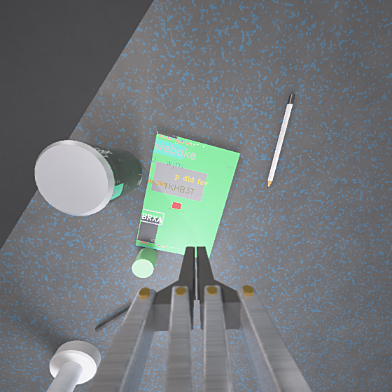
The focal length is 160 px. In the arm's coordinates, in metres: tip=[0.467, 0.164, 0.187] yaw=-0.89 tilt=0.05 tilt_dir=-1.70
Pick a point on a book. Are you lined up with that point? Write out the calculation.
Book: at (185, 194)
Going straight down, the gripper lands at: (191, 199)
Gap right in the image ≈ -0.009 m
Gap up in the image ≈ 0.009 m
Image right, in the arm's axes = (cos(yaw), sin(yaw)) = (cos(-0.89), sin(-0.89)) = (0.629, -0.777)
Image up, in the arm's axes = (-sin(yaw), cos(yaw)) = (0.777, 0.629)
Move = gap right × image right + gap up × image up = -0.009 × (0.629, -0.777) + 0.009 × (0.777, 0.629) = (0.001, 0.013) m
Target = tip + move = (0.467, 0.164) + (0.001, 0.013) = (0.468, 0.177) m
Length of the move = √(0.001² + 0.013²) = 0.013 m
Lined up (within 0.02 m)? 0.013 < 0.02, so yes
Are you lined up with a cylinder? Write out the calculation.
Cylinder: at (145, 262)
Going straight down, the gripper lands at: (191, 199)
Gap right in the image ≈ -0.076 m
Gap up in the image ≈ -0.095 m
Image right, in the arm's axes = (cos(yaw), sin(yaw)) = (cos(-0.89), sin(-0.89)) = (0.629, -0.777)
Image up, in the arm's axes = (-sin(yaw), cos(yaw)) = (0.777, 0.629)
Move = gap right × image right + gap up × image up = -0.076 × (0.629, -0.777) + (-0.095) × (0.777, 0.629) = (-0.122, -0.001) m
Target = tip + move = (0.467, 0.164) + (-0.122, -0.001) = (0.345, 0.163) m
Length of the move = √((-0.122)² + (-0.001)²) = 0.122 m
Lined up (within 0.02 m)? 0.122 ≥ 0.02, so no
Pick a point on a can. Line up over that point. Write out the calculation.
Can: at (85, 176)
Going straight down, the gripper lands at: (191, 199)
Gap right in the image ≈ -0.101 m
Gap up in the image ≈ 0.051 m
Image right, in the arm's axes = (cos(yaw), sin(yaw)) = (cos(-0.89), sin(-0.89)) = (0.629, -0.777)
Image up, in the arm's axes = (-sin(yaw), cos(yaw)) = (0.777, 0.629)
Move = gap right × image right + gap up × image up = -0.101 × (0.629, -0.777) + 0.051 × (0.777, 0.629) = (-0.024, 0.111) m
Target = tip + move = (0.467, 0.164) + (-0.024, 0.111) = (0.443, 0.275) m
Length of the move = √((-0.024)² + 0.111²) = 0.114 m
Lined up before moving (within 0.02 m)? 0.114 ≥ 0.02, so no
